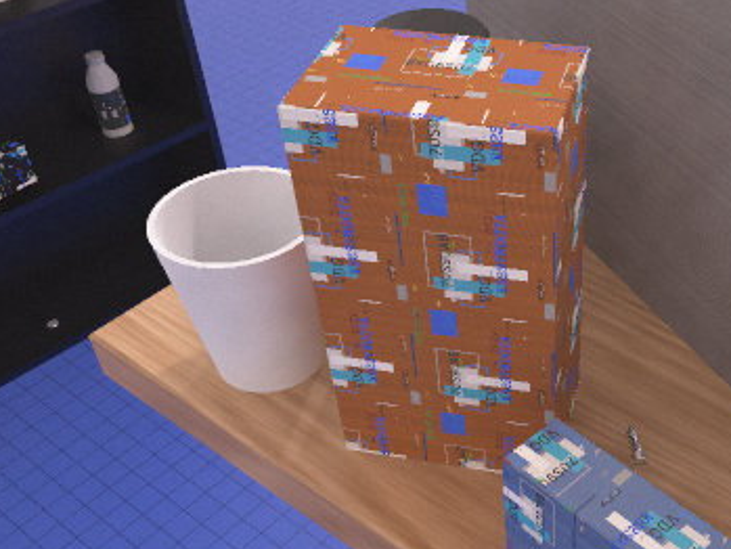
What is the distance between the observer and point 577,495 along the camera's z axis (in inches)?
12.16

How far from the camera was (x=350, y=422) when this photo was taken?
424 millimetres

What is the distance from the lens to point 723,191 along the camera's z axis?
0.394 metres

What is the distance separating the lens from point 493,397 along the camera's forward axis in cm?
38.6

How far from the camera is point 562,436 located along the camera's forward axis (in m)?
0.329

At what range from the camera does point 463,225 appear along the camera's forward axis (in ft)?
1.109

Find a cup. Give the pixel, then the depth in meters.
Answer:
(246, 298), 0.425 meters
